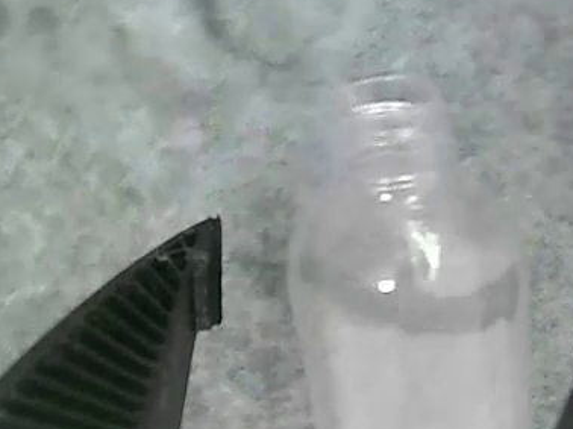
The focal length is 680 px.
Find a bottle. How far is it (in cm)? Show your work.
Position in the image: (407, 278)
Edge pixels: (290, 289), (526, 284)
Size in the image = sqrt((526 - 290)^2 + (289 - 284)^2) = 236 px
Physical size ≈ 5.2 cm
Depth = focal length * physical size / size in the image = 680 * 5.2 / 236 = 15.0 cm
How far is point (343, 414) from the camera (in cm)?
15.0
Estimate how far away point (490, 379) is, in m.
0.147
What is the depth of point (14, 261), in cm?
14.1
